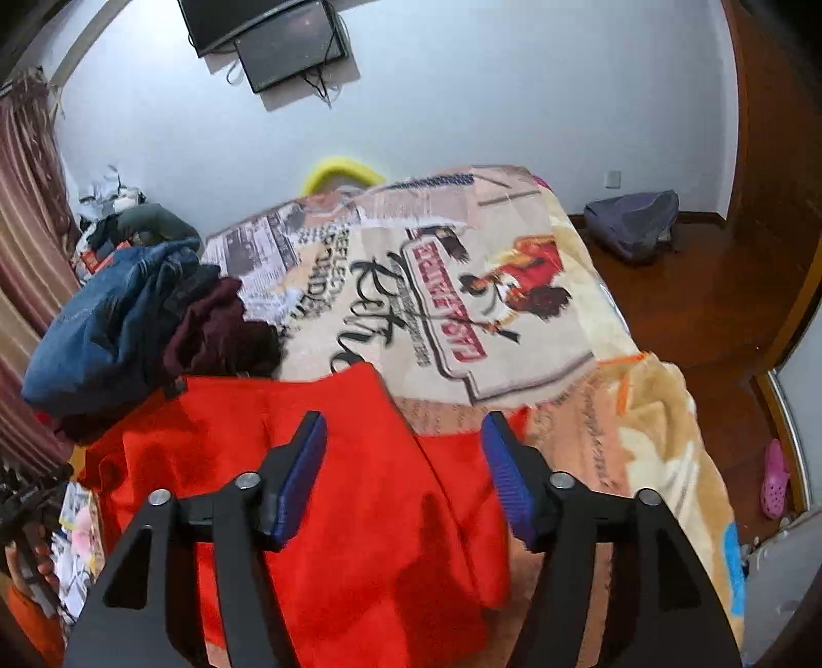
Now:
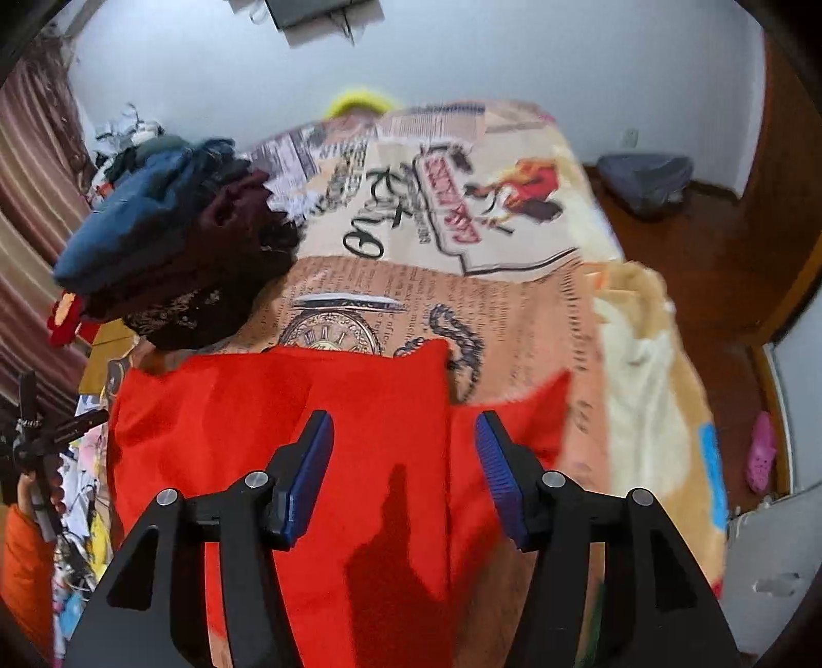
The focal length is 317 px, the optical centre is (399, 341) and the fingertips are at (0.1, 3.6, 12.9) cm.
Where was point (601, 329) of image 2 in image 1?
[629, 469]
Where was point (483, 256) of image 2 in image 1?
[490, 376]
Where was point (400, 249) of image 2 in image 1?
[397, 376]
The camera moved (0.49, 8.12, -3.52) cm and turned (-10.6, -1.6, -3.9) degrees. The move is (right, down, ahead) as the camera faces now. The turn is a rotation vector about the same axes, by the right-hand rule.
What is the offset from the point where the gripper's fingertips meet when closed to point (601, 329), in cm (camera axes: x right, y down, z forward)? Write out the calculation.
Same point in image 1: (629, 469)
Lens distortion: too large to triangulate
Depth by eye ≈ 21.4 cm
Right of the camera ≈ 16.0 cm
Down from the camera ≈ -1.0 cm
Offset = (right, down, depth) - fingertips = (16.0, -1.0, 21.4) - (0.1, 3.6, 12.9) = (15.9, -4.6, 8.5) cm
Between the fingers? no
